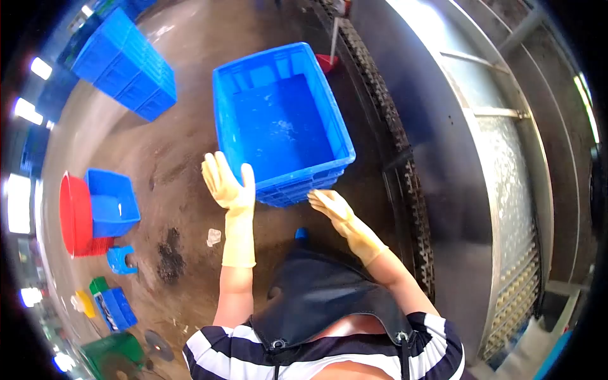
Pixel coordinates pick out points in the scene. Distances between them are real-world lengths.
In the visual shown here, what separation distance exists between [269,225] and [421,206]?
109.9cm

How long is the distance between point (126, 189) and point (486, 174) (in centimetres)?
280.3

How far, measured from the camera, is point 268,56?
1.922 ft

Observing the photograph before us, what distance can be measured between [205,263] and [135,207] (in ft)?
3.532

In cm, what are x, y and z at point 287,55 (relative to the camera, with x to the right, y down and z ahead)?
(-7.2, -52.4, 62.1)

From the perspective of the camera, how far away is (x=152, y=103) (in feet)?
4.408

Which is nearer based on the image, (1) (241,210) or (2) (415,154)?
(1) (241,210)

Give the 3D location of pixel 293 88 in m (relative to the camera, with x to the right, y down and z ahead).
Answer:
(-0.052, -0.431, 0.738)

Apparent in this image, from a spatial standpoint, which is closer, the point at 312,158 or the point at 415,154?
the point at 312,158

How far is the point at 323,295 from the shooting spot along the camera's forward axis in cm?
27.6

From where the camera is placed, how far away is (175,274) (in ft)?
4.535

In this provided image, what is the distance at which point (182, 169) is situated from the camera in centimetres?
146.1

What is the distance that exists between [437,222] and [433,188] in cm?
14.7

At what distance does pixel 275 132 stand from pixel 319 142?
17.1 cm

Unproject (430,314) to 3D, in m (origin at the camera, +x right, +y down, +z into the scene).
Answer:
(0.205, 0.203, 0.229)

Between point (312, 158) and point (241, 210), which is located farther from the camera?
point (312, 158)

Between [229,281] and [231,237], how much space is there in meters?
0.110

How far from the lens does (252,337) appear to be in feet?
0.684

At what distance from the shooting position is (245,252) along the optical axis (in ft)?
1.446

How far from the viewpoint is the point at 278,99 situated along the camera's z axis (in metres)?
0.732

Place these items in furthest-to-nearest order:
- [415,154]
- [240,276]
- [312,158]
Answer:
1. [415,154]
2. [312,158]
3. [240,276]

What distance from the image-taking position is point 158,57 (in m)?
1.294

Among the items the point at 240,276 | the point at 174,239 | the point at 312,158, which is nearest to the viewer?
the point at 240,276
